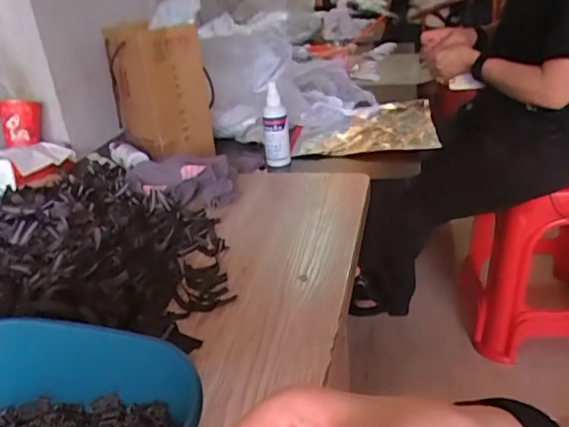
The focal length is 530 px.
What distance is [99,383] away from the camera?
0.342m

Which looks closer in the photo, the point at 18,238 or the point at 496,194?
the point at 18,238

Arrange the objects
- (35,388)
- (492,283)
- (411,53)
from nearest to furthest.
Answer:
1. (35,388)
2. (492,283)
3. (411,53)

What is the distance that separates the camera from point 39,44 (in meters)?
0.880

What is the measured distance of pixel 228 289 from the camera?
0.511 meters

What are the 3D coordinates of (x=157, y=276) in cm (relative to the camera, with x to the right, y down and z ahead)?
(-12.3, 6.0, 50.7)

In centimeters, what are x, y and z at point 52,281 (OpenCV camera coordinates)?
(-20.2, 6.0, 45.9)

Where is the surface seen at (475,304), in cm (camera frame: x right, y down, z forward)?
(51.5, 24.6, 142.2)

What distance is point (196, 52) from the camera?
833 mm

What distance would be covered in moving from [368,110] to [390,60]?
60.1cm

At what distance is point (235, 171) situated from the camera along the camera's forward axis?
2.459 feet

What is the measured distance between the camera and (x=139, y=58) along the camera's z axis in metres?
0.817

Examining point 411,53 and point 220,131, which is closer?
point 220,131

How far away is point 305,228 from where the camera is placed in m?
0.649

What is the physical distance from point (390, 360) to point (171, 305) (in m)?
1.273

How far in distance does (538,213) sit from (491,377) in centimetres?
61.3

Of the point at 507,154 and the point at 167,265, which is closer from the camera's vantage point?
the point at 167,265

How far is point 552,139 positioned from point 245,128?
67.5cm

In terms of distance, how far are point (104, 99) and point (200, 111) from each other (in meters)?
0.232

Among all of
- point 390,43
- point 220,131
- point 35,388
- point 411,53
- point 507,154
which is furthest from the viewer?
point 390,43

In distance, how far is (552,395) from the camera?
151.9cm

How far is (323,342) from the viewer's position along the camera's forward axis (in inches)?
17.52

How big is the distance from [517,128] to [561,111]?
0.378 ft
